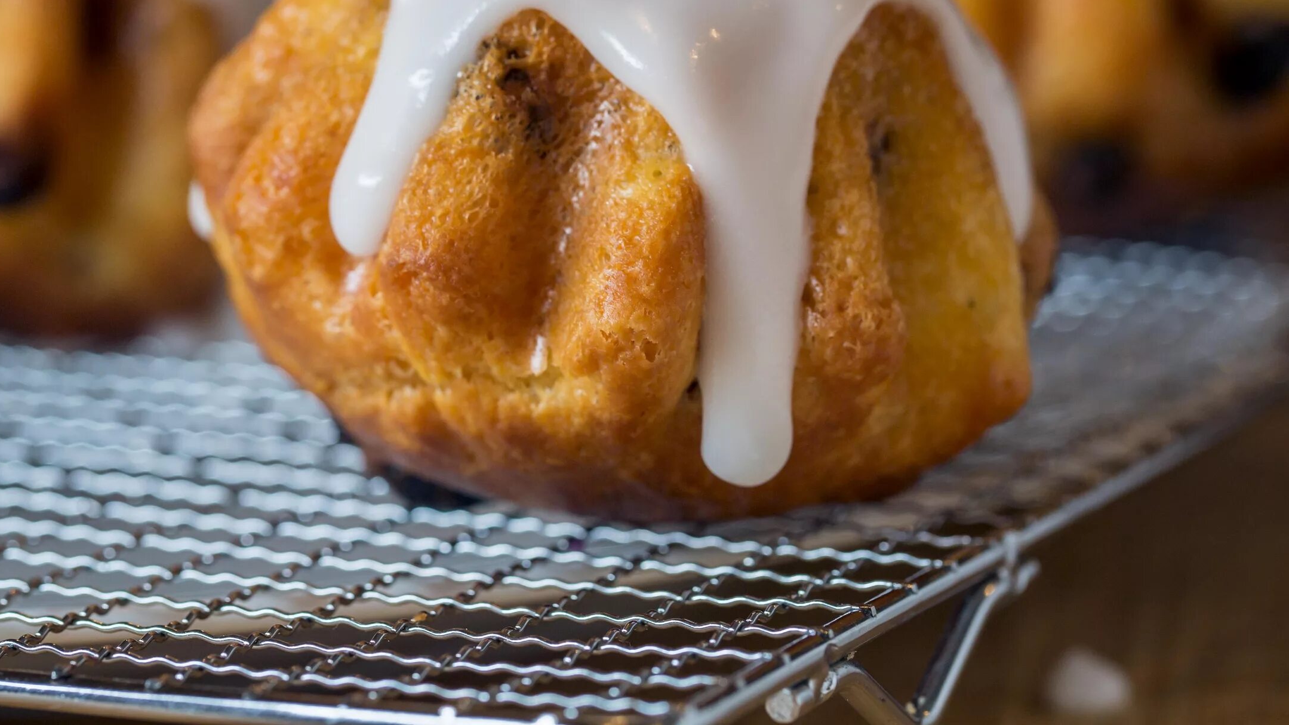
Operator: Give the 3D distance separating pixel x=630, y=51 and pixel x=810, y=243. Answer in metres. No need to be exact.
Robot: about 0.02 metres
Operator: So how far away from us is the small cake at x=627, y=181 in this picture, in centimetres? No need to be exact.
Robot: about 25 centimetres
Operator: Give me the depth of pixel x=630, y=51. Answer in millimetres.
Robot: about 247 millimetres
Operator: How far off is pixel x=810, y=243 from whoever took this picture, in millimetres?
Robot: about 250 millimetres
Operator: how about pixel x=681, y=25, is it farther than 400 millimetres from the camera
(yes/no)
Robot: no
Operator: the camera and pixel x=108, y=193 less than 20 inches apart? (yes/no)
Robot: yes
